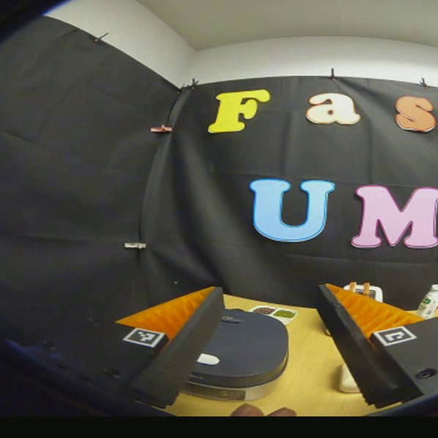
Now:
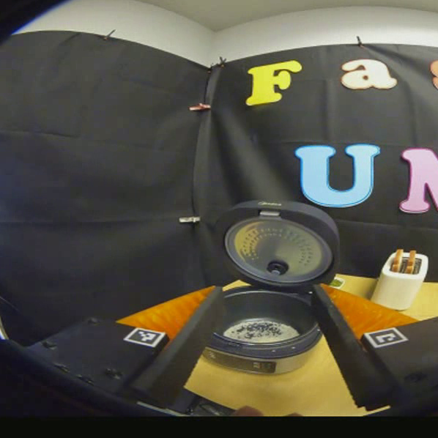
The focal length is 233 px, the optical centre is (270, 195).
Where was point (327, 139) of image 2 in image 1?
[283, 173]
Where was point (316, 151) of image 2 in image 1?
[271, 185]
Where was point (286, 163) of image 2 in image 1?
[240, 196]
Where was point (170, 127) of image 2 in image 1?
[128, 146]
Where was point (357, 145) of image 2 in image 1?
[312, 181]
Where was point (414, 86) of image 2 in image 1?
[376, 122]
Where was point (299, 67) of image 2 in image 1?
[267, 96]
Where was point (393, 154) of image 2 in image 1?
[347, 190]
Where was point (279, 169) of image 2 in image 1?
[232, 201]
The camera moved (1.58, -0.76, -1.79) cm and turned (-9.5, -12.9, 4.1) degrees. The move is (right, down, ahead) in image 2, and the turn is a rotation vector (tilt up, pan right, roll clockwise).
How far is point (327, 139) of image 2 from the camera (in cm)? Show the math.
Match in image 1: (283, 173)
Lens distortion: too large to triangulate
Depth ~ 91.5 cm
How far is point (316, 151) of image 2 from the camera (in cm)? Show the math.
Match in image 1: (271, 185)
Lens distortion: too large to triangulate
Depth ~ 93.8 cm
